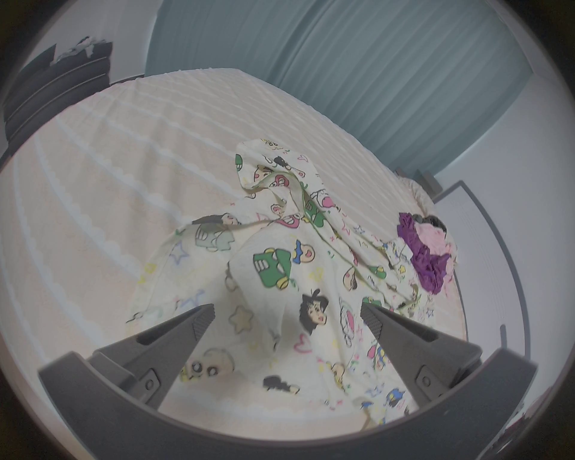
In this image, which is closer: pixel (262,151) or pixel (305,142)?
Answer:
pixel (262,151)
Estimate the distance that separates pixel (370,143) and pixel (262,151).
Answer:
1350 mm
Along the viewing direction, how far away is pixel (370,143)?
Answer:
1162 mm
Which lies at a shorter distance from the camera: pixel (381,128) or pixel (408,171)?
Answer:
pixel (381,128)
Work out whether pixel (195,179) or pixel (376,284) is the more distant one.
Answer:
pixel (376,284)
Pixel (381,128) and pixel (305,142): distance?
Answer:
1126 mm
